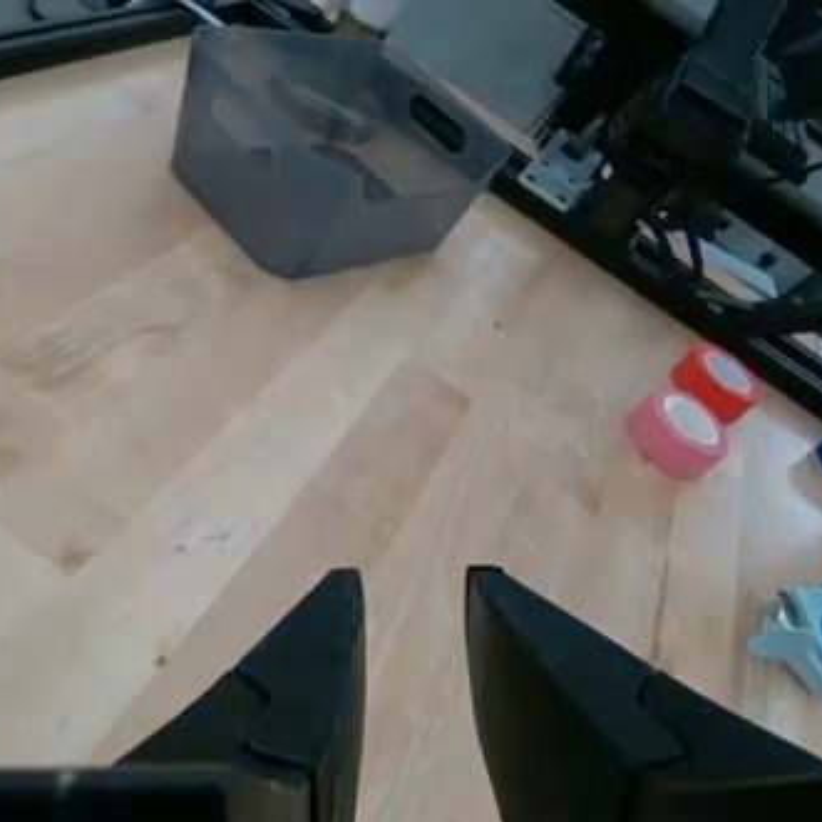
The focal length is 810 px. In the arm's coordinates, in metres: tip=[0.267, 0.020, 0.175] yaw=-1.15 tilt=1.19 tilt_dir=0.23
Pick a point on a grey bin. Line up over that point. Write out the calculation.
Grey bin: at (321, 194)
Spot straight below the gripper: below the image
Offset right in the image ~ 0.029 m
Offset up in the image ~ 0.337 m
Image right, in the arm's axes = (cos(yaw), sin(yaw)) = (cos(-1.15), sin(-1.15)) = (0.408, -0.913)
Image up, in the arm's axes = (-sin(yaw), cos(yaw)) = (0.913, 0.408)
Move = offset right * image right + offset up * image up = 0.029 * (0.408, -0.913) + 0.337 * (0.913, 0.408) = (0.320, 0.111) m
Goal = tip + move = (0.267, 0.020) + (0.320, 0.111) = (0.587, 0.131) m
Distance to move = sqrt(0.320**2 + 0.111**2) = 0.339 m
Lined up before moving (within 0.02 m)? 0.339 >= 0.02, so no
